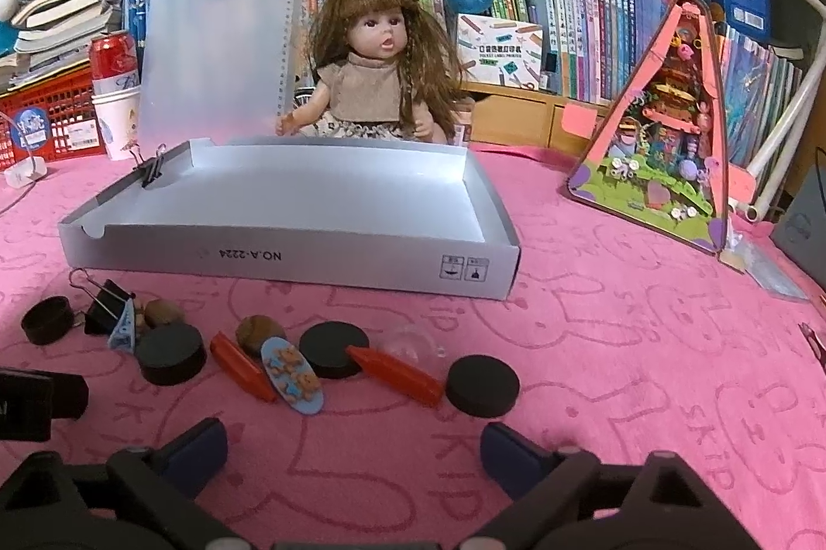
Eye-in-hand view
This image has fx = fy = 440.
Grasp planning: width of the bear-print clip at pixel <289, 370>? Report lengths in centimeters.
Answer:
My estimate is 1.7cm.
Okay, the grey box at pixel <415, 217> versus the binder clip at pixel <106, 307>: which one's closer to the camera?
Answer:
The binder clip is the nearer one.
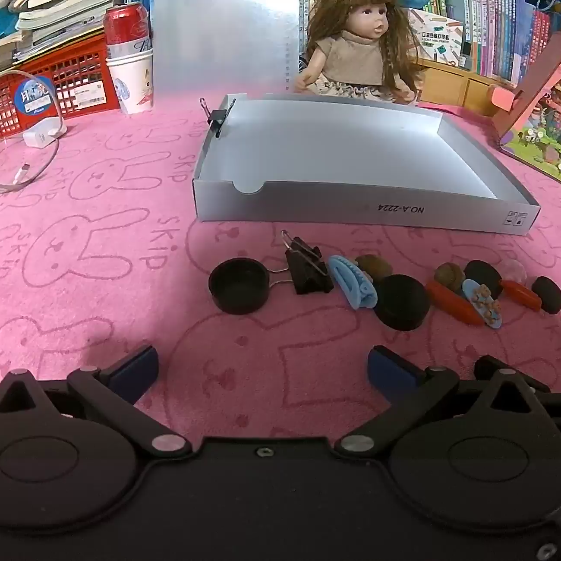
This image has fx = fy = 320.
Grasp planning: width of the black round cap at pixel <238, 285>? Report lengths in centimeters.
Answer:
My estimate is 3.3cm.
Okay, the blue hair clip at pixel <358, 289> versus the red basket at pixel <70, 67>: which one's closer to the camera?
Answer:
The blue hair clip is the nearer one.
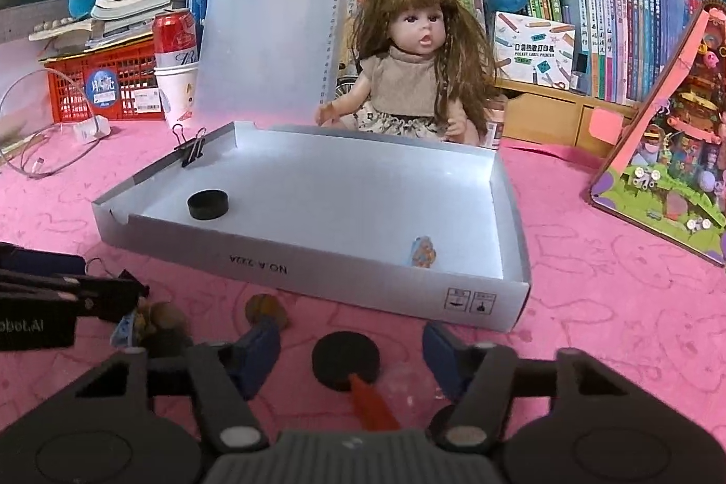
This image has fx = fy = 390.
Grasp planning: width of the black disc at pixel <343, 352>? Report lengths in centimeters.
Answer:
My estimate is 3.3cm.
Okay, the black disc at pixel <343, 352> versus the doll at pixel <426, 78>: which one's closer to the camera?
Answer:
The black disc is the nearer one.
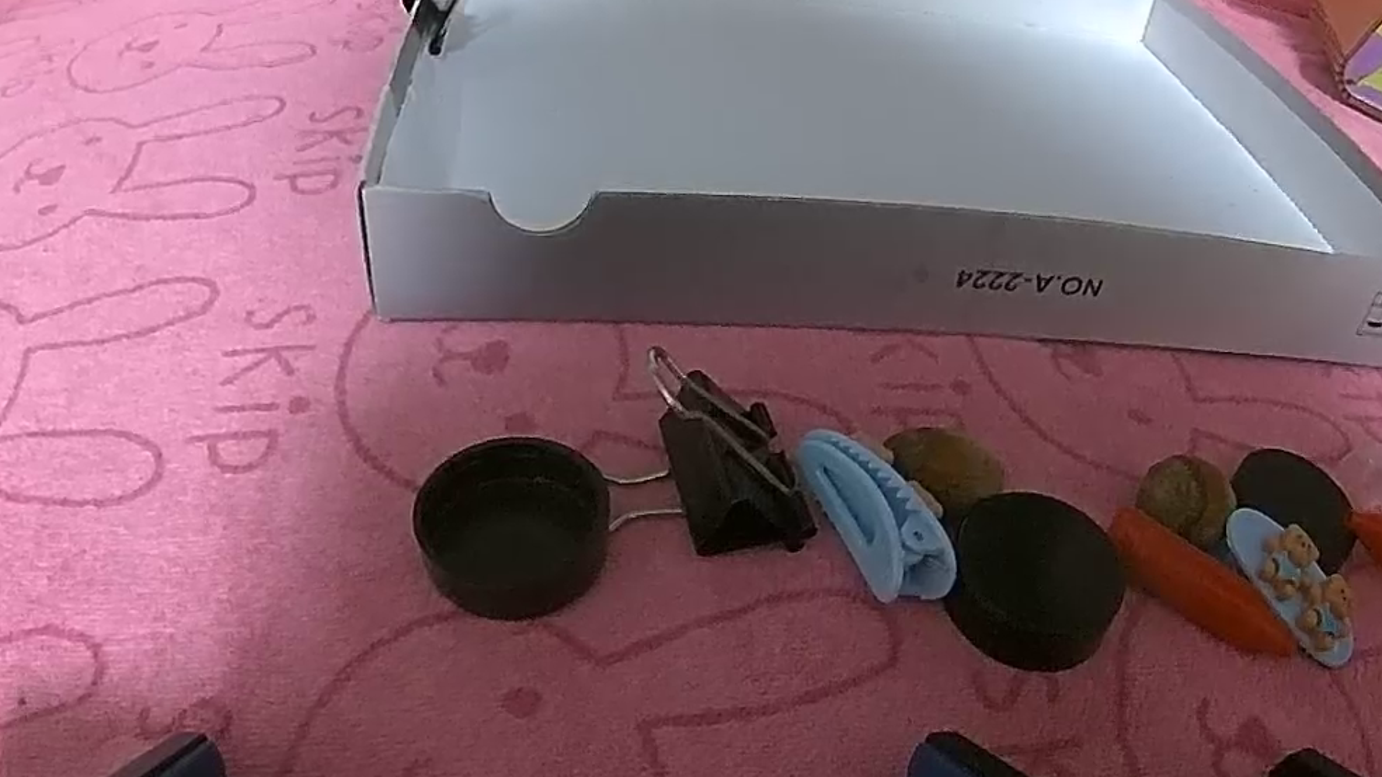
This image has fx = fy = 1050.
Okay, the black round cap at pixel <1033, 600> versus the grey box at pixel <665, 119>: which one's closer to the camera?
Answer:
The black round cap is the nearer one.
